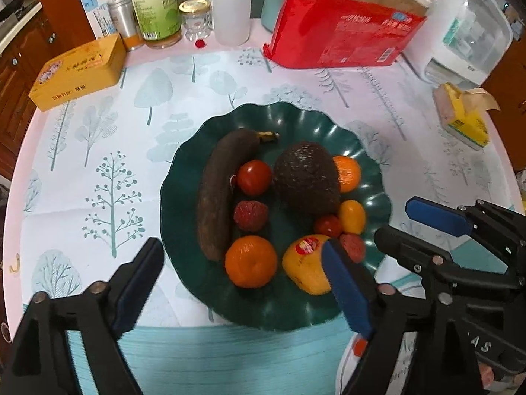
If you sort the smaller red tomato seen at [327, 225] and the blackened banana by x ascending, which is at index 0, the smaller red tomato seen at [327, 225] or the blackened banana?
the blackened banana

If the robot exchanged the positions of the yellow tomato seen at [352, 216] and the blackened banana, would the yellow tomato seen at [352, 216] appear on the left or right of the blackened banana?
left

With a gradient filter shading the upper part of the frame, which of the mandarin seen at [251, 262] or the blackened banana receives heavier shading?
the blackened banana

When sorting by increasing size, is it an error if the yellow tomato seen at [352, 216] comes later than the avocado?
yes

